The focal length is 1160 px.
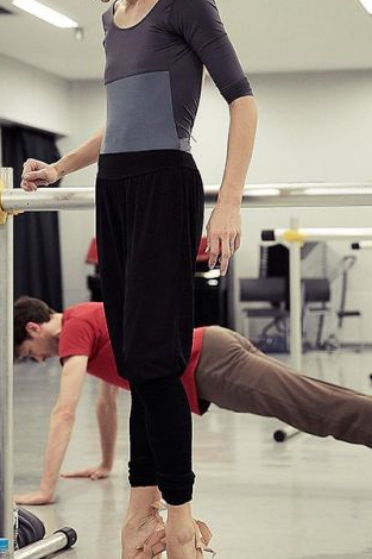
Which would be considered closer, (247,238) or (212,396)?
(212,396)

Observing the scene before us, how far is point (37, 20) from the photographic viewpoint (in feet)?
31.2

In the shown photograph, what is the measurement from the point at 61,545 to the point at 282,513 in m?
0.80

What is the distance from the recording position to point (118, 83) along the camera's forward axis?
217 cm

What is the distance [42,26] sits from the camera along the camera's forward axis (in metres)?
9.74

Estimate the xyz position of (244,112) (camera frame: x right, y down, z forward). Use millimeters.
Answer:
(106, -302, 2097)

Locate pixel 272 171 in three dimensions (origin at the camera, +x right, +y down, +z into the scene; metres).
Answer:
(0.91, -1.13, 12.20)

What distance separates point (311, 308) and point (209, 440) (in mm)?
6402

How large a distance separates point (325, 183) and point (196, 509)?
1.40 m

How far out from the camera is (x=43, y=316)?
11.8 ft

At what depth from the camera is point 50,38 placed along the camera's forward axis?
33.7 ft

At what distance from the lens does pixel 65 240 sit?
42.0ft

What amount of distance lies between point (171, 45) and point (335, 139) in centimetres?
1021

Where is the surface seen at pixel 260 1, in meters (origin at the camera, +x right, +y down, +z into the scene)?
(0.57, -2.11, 8.77)

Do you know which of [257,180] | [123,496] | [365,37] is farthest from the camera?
[257,180]

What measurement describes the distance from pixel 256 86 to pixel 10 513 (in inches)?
402

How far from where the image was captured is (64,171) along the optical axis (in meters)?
2.48

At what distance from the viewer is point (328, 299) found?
36.4ft

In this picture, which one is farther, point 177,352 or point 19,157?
point 19,157

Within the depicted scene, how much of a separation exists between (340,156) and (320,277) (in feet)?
4.84

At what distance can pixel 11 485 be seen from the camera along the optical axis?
2.50m

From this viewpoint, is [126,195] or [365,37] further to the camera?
[365,37]

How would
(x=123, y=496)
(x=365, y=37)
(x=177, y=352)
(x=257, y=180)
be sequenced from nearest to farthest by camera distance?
(x=177, y=352), (x=123, y=496), (x=365, y=37), (x=257, y=180)
